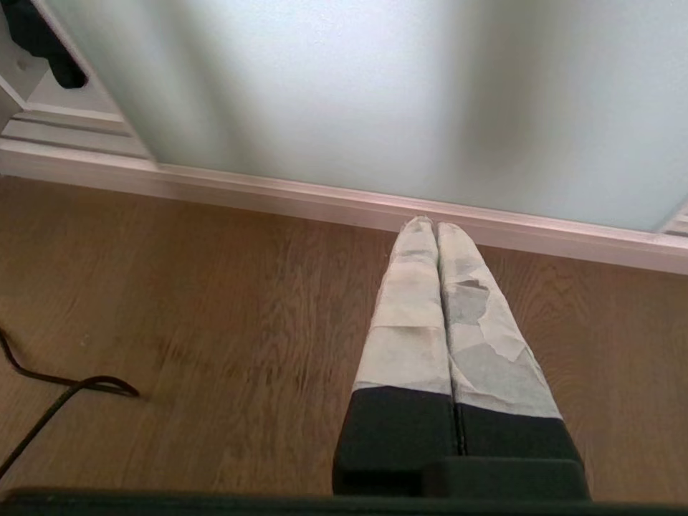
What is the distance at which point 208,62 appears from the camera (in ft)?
1.845

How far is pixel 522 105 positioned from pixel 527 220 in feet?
0.751

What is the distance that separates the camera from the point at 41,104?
86.1cm

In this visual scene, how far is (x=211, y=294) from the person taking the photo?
0.749 metres

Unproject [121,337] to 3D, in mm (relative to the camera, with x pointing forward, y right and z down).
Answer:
(729, -333, 121)

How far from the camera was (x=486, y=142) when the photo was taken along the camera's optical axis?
1.897ft

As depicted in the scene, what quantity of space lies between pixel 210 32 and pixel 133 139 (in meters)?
0.365

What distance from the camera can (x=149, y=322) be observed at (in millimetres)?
737

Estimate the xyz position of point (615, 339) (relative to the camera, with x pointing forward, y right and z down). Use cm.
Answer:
(66.0, 41.6, 12.5)

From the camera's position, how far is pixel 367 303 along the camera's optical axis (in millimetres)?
713

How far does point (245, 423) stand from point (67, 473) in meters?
0.240

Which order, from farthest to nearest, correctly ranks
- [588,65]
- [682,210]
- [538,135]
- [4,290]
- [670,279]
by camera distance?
[4,290] → [670,279] → [682,210] → [538,135] → [588,65]

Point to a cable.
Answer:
(41, 378)

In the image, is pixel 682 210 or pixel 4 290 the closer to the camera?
pixel 682 210

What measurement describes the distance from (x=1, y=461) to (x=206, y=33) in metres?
0.623

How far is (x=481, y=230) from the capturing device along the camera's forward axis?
2.371 ft

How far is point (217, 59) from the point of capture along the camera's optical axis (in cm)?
55.4

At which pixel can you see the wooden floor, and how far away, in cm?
(216,322), 72.7 cm

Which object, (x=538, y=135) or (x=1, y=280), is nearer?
(x=538, y=135)
